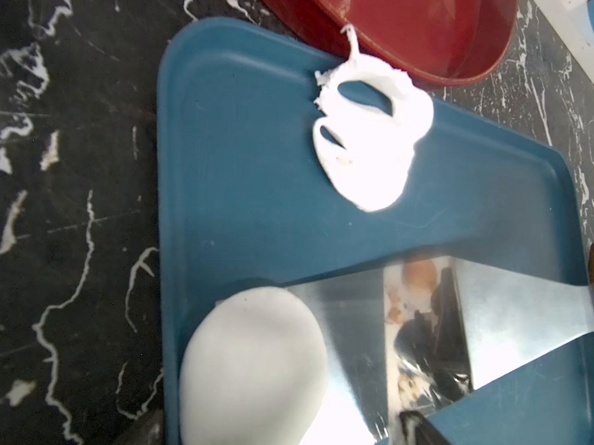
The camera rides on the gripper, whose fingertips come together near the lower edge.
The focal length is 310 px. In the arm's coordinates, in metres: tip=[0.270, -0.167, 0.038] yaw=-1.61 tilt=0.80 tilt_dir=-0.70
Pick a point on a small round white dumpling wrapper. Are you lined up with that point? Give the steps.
Small round white dumpling wrapper: pixel (253, 379)
Going straight down, the gripper lands at: (261, 411)
Gap right in the picture ≈ -0.002 m
Gap up in the picture ≈ 0.010 m
Picture right, in the arm's axes = (cos(yaw), sin(yaw)) = (cos(-1.61), sin(-1.61)) = (-0.039, -0.999)
Picture up, in the arm's axes = (-sin(yaw), cos(yaw)) = (0.999, -0.039)
Move = gap right · picture right + gap up · picture up = -0.002 · (-0.039, -0.999) + 0.010 · (0.999, -0.039) = (0.010, 0.002) m
Target = tip + move = (0.270, -0.167) + (0.010, 0.002) = (0.280, -0.165) m
Distance to move = √(0.010² + 0.002²) = 0.010 m
Lined up (within 0.02 m)? 0.010 < 0.02, so yes
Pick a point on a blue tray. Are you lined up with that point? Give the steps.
Blue tray: pixel (259, 222)
Going straight down, the gripper lands at: (261, 411)
Gap right in the picture ≈ 0.004 m
Gap up in the picture ≈ 0.067 m
Picture right, in the arm's axes = (cos(yaw), sin(yaw)) = (cos(-1.61), sin(-1.61)) = (-0.039, -0.999)
Picture up, in the arm's axes = (-sin(yaw), cos(yaw)) = (0.999, -0.039)
Move = gap right · picture right + gap up · picture up = 0.004 · (-0.039, -0.999) + 0.067 · (0.999, -0.039) = (0.067, -0.007) m
Target = tip + move = (0.270, -0.167) + (0.067, -0.007) = (0.337, -0.174) m
Distance to move = √(0.067² + (-0.007)²) = 0.067 m
Lined up (within 0.02 m)? 0.067 ≥ 0.02, so no
